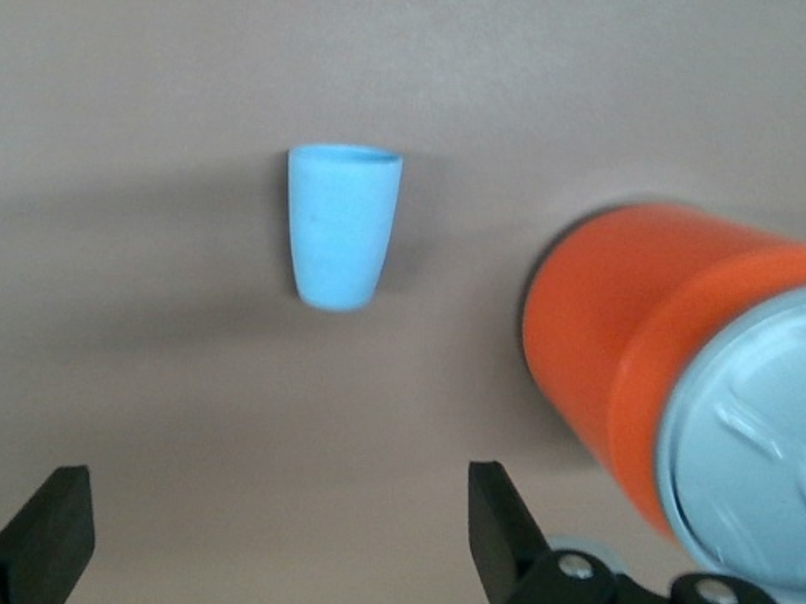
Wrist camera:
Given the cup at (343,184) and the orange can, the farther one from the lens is the cup.
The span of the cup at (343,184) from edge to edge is 0.068 m.
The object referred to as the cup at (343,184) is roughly 0.120 m long.
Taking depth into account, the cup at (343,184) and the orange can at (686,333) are 0.206 m apart.
